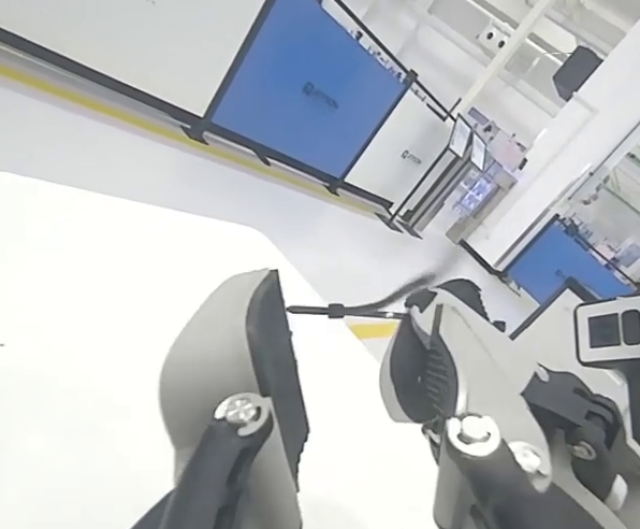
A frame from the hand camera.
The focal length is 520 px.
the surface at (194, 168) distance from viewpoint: 2.6 m
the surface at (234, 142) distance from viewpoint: 3.0 m
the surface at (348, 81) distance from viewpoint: 3.2 m
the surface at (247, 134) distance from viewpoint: 3.0 m
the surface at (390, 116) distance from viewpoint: 3.6 m
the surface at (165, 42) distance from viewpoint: 2.4 m
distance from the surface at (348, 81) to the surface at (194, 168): 1.2 m
